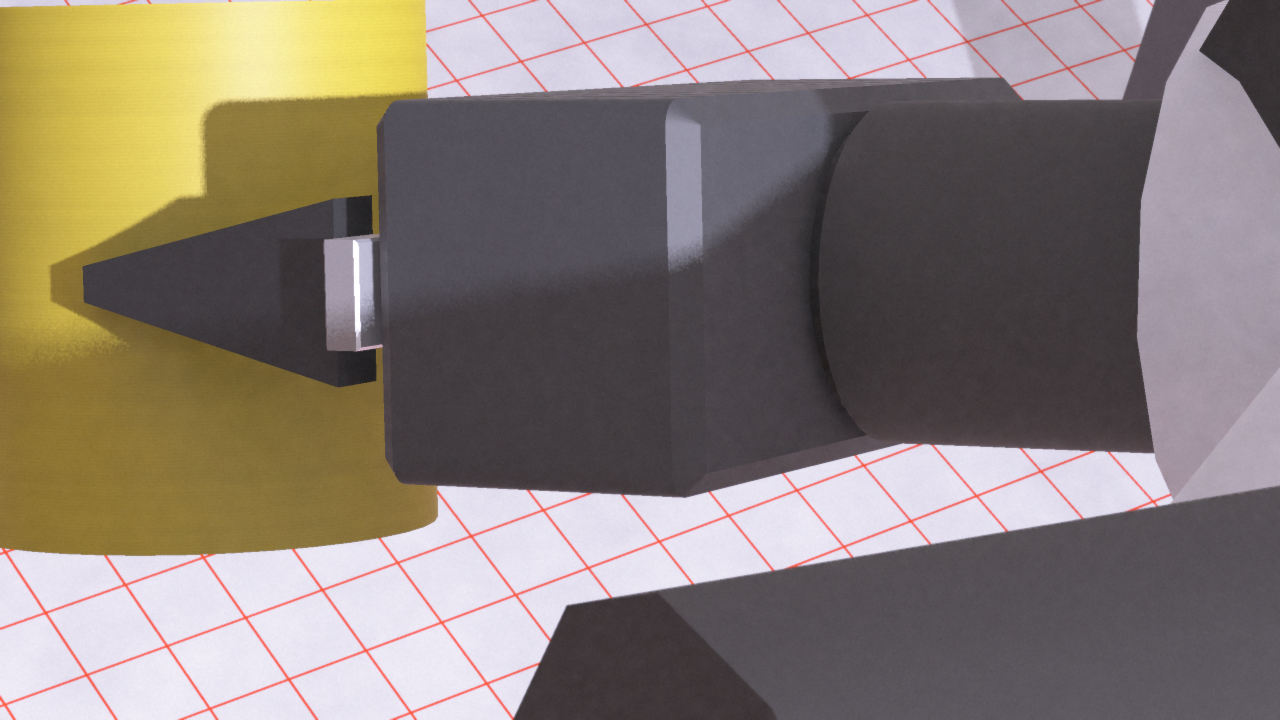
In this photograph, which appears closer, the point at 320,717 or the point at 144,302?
the point at 144,302

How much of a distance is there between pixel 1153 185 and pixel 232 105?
0.15 metres

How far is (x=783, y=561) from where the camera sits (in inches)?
83.29

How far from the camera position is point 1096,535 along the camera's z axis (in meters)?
0.35

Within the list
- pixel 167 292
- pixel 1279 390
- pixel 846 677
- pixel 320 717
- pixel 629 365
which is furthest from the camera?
pixel 320 717

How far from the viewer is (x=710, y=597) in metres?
0.34

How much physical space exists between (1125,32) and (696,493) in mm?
1962

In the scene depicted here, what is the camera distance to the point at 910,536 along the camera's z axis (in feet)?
7.03

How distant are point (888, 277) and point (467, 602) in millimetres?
1499

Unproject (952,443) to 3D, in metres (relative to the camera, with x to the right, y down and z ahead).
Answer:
(0.047, 0.012, 0.590)

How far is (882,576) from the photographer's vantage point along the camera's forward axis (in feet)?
1.12

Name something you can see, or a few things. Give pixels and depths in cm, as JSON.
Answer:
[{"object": "mug", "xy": [159, 170], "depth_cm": 61.0}]

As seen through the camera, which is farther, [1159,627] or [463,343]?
[463,343]

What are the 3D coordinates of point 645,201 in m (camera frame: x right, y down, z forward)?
(0.001, -0.022, 0.551)

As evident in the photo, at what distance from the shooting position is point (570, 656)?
0.36m

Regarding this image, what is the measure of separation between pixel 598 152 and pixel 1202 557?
0.728 feet

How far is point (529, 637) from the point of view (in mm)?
2048

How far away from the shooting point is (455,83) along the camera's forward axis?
2.35m
